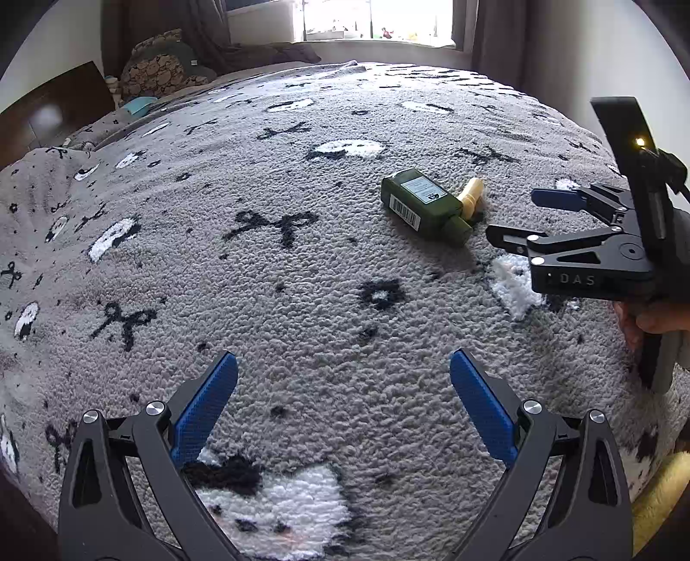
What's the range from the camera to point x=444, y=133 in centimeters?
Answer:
Approx. 32.3cm
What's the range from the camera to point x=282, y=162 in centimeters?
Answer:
Approx. 28.6cm
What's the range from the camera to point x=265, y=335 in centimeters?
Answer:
Approx. 15.0cm
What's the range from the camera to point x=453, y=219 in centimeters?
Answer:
Approx. 18.2cm
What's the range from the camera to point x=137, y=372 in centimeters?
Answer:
Approx. 13.0cm
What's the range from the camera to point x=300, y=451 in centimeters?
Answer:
Approx. 10.9cm
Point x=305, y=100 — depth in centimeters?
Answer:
Approx. 44.5cm
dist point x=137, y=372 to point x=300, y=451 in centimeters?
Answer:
Approx. 12.3cm
